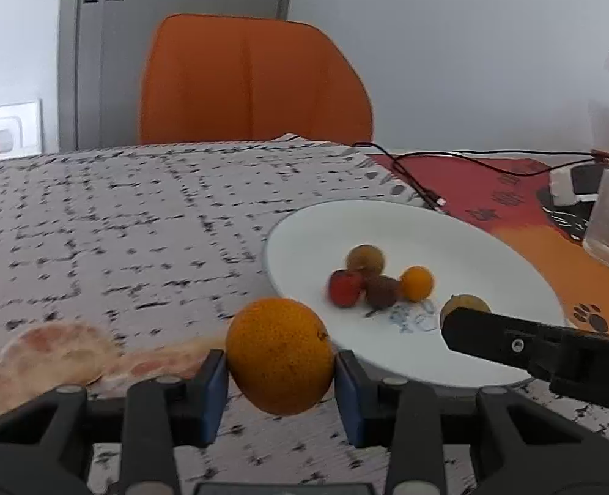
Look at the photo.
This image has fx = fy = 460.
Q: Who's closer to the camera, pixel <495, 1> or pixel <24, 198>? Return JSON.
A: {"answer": "pixel <24, 198>"}
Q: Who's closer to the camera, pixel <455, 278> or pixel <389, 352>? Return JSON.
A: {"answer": "pixel <389, 352>"}
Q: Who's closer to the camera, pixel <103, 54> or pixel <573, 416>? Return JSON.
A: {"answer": "pixel <573, 416>"}
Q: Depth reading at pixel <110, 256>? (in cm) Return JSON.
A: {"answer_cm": 30.7}
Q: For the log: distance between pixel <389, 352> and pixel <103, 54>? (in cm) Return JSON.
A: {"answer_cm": 159.9}
